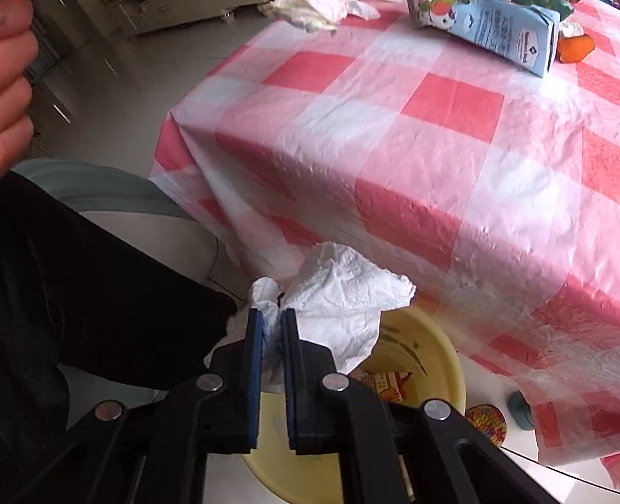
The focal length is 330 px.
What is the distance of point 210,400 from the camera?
0.227 feet

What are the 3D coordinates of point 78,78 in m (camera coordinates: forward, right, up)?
(2.082, -2.077, 1.601)

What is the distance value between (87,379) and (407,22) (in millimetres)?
463

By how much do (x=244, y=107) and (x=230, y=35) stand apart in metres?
1.538

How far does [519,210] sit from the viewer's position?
125 millimetres

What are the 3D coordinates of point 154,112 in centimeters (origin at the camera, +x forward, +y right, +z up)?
(115.2, -64.0, 58.8)

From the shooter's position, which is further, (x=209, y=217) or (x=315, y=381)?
(x=209, y=217)

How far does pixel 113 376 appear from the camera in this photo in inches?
10.47

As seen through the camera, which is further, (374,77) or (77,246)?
(77,246)

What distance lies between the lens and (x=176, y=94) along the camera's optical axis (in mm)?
1163

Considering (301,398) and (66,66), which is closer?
(301,398)

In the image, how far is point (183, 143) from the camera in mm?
256

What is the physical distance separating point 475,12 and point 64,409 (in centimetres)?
44.3

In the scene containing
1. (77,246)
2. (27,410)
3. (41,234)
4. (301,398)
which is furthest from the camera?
(77,246)

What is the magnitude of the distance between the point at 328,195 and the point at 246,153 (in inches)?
2.47

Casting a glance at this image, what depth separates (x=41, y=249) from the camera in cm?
18.3

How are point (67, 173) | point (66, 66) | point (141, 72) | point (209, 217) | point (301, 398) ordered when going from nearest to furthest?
point (301, 398)
point (209, 217)
point (67, 173)
point (141, 72)
point (66, 66)

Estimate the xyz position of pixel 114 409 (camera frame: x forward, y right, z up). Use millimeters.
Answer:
(59, -44, -38)

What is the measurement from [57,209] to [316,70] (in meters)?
0.232

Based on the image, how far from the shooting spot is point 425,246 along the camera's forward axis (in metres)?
0.154

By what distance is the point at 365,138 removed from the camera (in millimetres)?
166

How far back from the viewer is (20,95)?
0.273ft

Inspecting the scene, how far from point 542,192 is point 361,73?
0.143 meters
